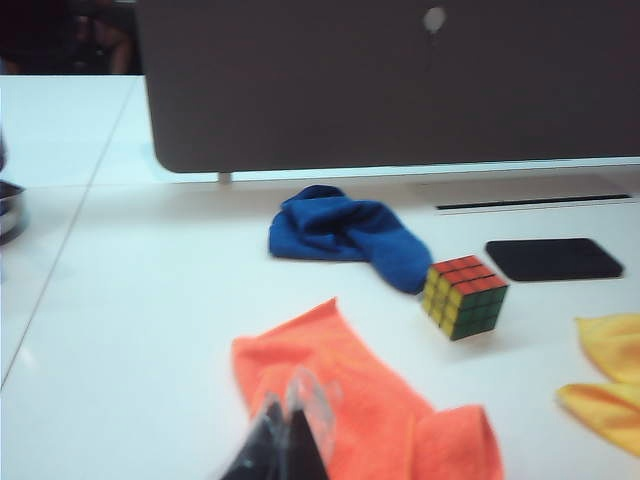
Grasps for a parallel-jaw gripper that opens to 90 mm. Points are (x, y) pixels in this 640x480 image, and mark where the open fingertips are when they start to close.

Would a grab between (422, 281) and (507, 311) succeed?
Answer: Yes

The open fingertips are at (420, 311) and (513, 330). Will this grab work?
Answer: No

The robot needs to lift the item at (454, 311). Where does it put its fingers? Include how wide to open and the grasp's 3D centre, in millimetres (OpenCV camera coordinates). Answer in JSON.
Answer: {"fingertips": [[424, 280], [504, 315]], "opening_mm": 89, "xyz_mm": [141, 59, 477]}

